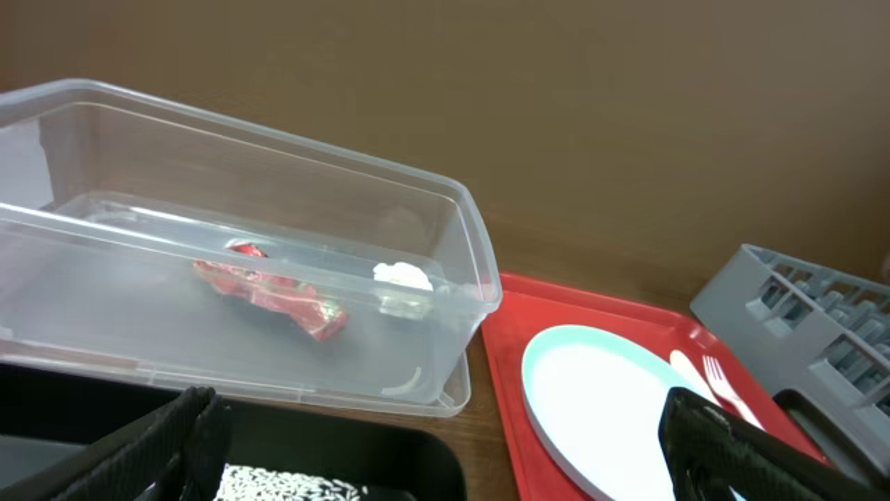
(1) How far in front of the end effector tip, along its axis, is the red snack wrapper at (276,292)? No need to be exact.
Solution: Roughly 13 centimeters
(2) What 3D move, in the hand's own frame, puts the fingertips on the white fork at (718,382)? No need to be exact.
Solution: 27 centimeters right, then 24 centimeters down, then 27 centimeters forward
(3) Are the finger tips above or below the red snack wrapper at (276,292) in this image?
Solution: Below
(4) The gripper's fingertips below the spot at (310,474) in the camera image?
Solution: No
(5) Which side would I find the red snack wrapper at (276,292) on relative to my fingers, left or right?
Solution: Left
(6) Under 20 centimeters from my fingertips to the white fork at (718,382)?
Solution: No
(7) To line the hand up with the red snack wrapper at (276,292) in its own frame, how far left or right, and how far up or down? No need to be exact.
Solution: 9 centimeters left, then 5 centimeters down
